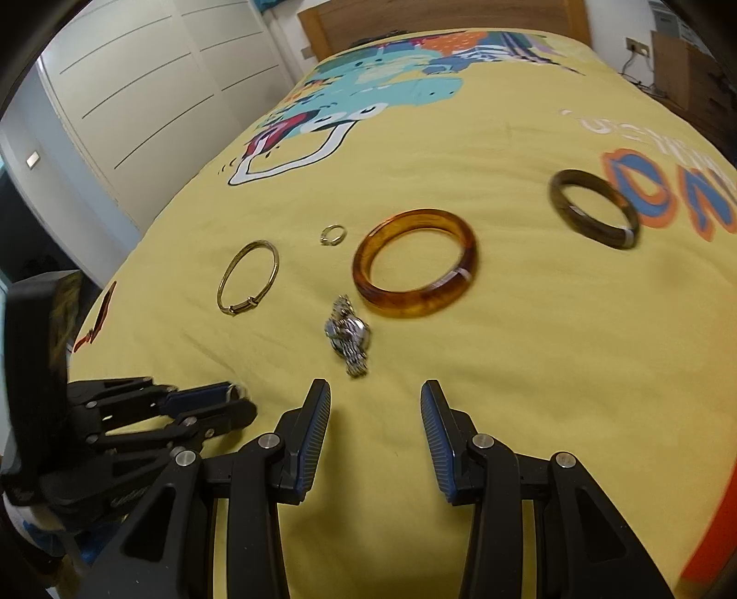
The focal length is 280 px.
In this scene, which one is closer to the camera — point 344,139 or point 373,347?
point 373,347

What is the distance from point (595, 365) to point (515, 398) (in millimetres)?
43

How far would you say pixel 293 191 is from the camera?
26.9cm

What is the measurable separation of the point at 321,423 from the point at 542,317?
111 mm

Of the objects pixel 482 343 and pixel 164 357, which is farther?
pixel 164 357

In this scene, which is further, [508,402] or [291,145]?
[291,145]

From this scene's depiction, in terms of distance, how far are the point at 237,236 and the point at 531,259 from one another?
267 millimetres

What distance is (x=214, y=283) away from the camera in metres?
0.235

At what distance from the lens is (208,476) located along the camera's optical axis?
0.204 ft

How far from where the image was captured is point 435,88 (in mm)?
383

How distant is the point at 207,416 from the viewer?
0.126 meters

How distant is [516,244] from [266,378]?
0.166 m

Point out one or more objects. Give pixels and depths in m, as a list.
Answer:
- silver watch (348, 332): 0.153 m

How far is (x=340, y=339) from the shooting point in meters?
0.153

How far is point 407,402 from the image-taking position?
0.125m

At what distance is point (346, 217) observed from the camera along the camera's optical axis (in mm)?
210

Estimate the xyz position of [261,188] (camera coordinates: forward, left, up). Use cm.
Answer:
(31.1, 14.2, 15.8)

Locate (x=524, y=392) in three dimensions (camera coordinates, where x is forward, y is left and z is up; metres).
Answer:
(0.108, -0.064, -0.034)
